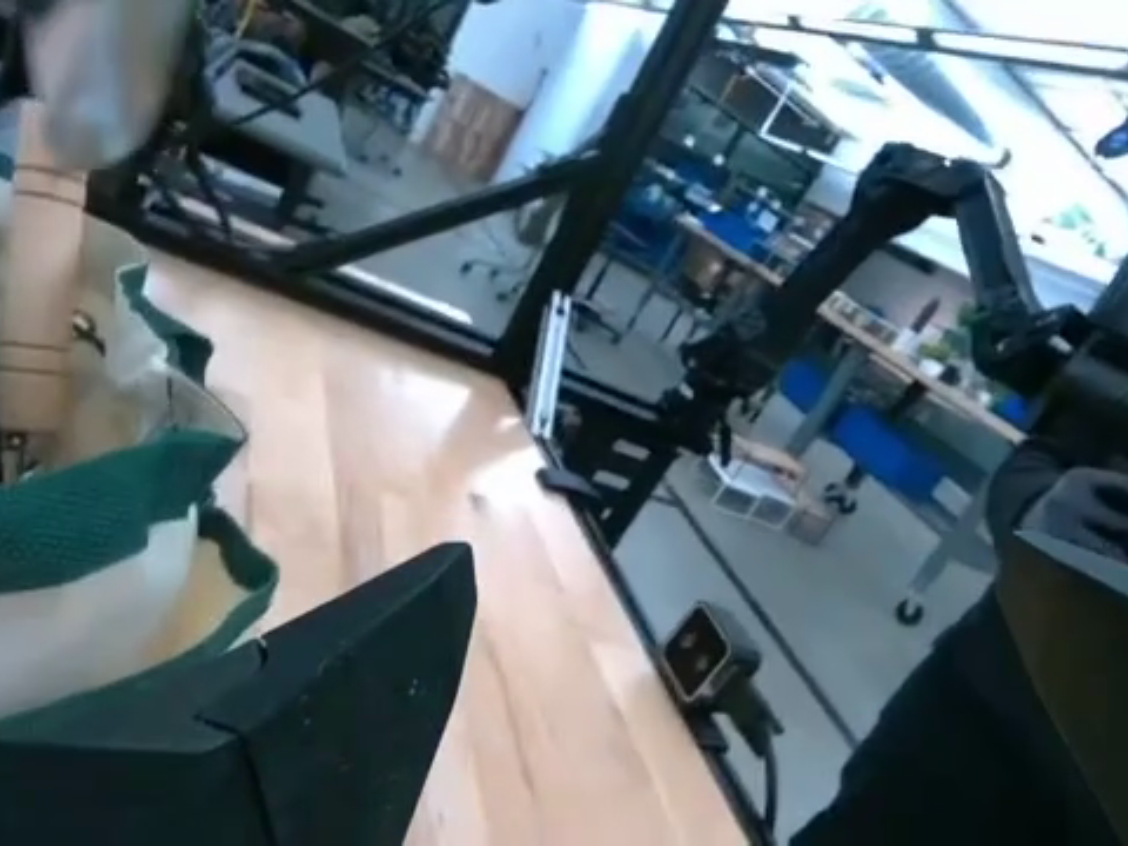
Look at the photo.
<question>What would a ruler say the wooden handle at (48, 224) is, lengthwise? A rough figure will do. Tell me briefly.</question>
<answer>About 8 centimetres, I think.</answer>
